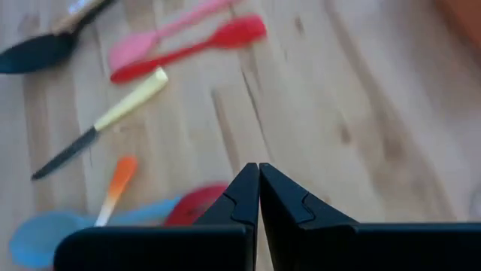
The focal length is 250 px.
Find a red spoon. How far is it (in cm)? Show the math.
Location: (244, 29)
Edge pixels: (123, 82), (262, 22)
Size in pixels = √((262 - 123)² + (82 - 22)²) = 151 px
Actual size ≈ 19.3 cm
Distance = focal length × actual size / size in pixels = 250 × 19.3 / 151 = 32.0 cm
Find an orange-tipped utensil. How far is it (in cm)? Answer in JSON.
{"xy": [125, 168], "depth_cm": 27.0}
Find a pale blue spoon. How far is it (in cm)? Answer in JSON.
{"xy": [37, 237], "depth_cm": 27.3}
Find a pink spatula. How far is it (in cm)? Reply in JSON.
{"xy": [129, 49], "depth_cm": 32.3}
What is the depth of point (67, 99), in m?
0.328
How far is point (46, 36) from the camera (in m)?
0.332
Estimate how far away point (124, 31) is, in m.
0.337
